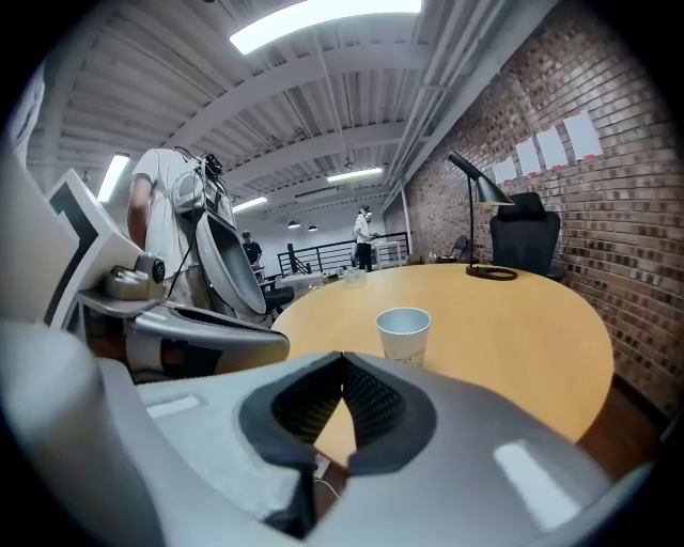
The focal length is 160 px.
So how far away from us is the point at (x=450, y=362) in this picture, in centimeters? Estimated at 20.3 cm.
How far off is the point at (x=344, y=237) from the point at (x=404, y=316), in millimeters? ~4884 mm
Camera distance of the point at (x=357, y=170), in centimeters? That's 314.3 cm.
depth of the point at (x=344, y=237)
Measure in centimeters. Somewhere near 497.7 cm.
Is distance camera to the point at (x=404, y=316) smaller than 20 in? yes
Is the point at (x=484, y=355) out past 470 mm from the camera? no
